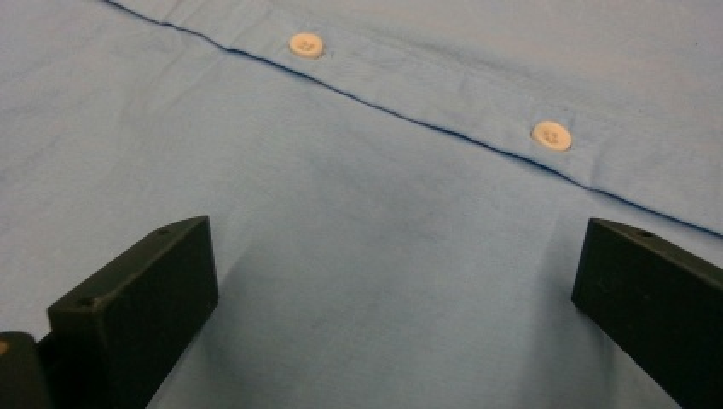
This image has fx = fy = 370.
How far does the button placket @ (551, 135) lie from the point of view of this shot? 14.9cm
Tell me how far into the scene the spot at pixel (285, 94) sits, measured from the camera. 15.7cm
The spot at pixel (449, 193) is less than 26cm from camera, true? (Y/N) Y
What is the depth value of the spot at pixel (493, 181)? 13.2cm
